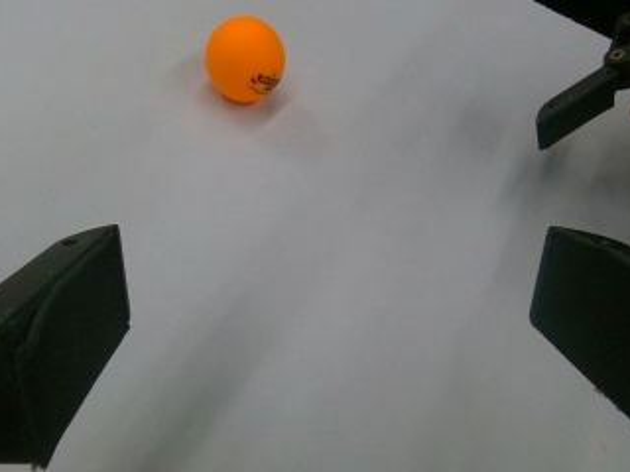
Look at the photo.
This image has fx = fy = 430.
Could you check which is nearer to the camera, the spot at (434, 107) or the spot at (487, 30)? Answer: It's the spot at (434, 107).
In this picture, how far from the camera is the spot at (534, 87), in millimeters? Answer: It's about 304 mm away.
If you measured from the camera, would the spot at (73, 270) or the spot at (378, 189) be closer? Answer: The spot at (73, 270), I think.
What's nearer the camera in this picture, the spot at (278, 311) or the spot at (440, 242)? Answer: Pretty sure it's the spot at (278, 311).
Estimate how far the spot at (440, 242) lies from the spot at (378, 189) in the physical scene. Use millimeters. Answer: Roughly 40 mm.
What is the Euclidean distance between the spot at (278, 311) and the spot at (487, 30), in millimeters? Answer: It comes to 278 mm.
